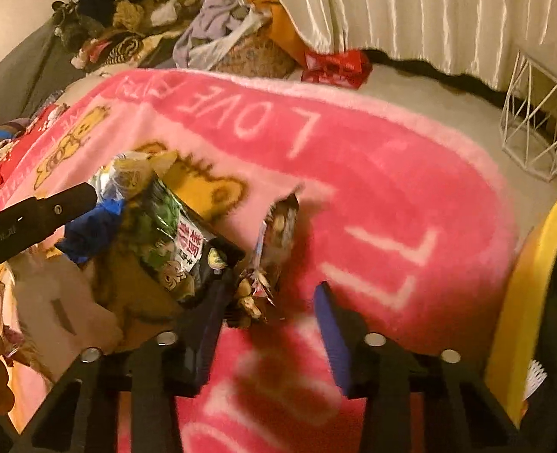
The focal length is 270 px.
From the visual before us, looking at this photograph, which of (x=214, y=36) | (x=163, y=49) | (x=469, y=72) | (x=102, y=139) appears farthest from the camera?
(x=163, y=49)

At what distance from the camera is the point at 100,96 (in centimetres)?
45.3

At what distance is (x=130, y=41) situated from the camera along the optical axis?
1034 millimetres

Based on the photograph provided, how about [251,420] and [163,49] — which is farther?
[163,49]

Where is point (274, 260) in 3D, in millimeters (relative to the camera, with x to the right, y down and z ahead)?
(-2, 17, 129)

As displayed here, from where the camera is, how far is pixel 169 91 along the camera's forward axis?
0.894ft

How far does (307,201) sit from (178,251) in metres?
0.08

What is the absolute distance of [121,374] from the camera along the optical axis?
0.197ft

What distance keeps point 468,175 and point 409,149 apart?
0.05 m

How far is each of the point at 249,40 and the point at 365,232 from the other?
1.23 meters

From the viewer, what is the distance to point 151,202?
5.75 inches

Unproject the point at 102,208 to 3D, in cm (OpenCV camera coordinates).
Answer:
(-12.9, -1.3, 16.2)

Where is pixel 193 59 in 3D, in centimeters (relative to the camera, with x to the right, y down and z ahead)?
(-42.0, -83.5, 108.0)

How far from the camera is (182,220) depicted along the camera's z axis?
5.26 inches

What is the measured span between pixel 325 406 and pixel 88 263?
0.20m

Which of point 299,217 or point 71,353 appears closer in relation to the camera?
point 71,353

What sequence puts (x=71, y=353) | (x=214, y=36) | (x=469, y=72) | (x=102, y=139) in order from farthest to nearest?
(x=214, y=36), (x=469, y=72), (x=102, y=139), (x=71, y=353)

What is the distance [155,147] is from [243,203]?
5.14 inches

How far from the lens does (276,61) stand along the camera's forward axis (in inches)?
45.49

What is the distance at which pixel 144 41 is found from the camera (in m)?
1.09

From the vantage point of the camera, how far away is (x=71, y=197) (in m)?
0.12

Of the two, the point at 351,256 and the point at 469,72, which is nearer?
the point at 351,256

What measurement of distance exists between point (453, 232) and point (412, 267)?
36 mm
